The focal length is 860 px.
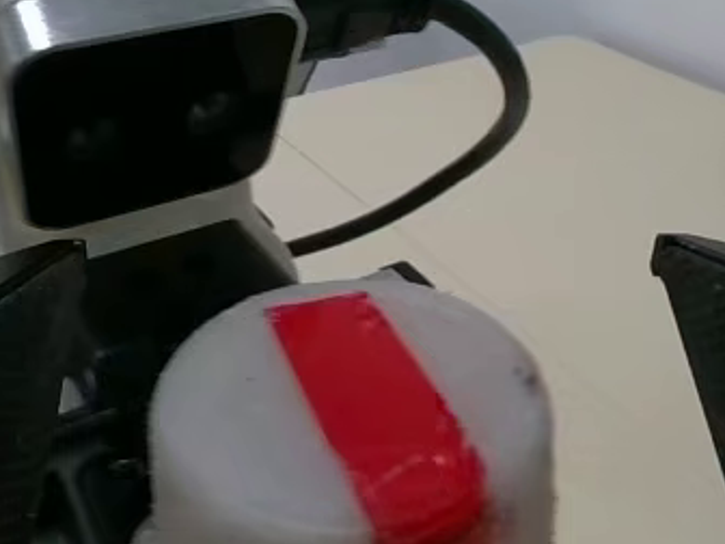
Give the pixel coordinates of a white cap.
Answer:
[352,434]

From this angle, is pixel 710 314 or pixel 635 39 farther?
pixel 635 39

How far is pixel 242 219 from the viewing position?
158 mm

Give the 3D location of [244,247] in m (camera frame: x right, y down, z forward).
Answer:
(-0.022, -0.005, 0.158)

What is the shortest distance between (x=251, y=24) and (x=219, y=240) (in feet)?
0.162

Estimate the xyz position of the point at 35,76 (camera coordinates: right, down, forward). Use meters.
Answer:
(-0.043, -0.025, 0.106)

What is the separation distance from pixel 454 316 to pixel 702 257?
0.028 metres

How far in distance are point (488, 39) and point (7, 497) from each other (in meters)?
0.128

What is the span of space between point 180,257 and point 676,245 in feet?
0.275

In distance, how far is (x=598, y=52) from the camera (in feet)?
2.849

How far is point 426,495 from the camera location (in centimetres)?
8.0

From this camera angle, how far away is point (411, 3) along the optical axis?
0.152 meters

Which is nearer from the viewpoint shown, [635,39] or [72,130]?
[72,130]

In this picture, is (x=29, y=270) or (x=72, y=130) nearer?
(x=29, y=270)

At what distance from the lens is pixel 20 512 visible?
78 mm

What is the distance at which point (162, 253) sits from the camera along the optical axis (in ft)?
0.487

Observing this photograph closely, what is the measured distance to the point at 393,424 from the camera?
3.30 inches

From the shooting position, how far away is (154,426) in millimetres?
92
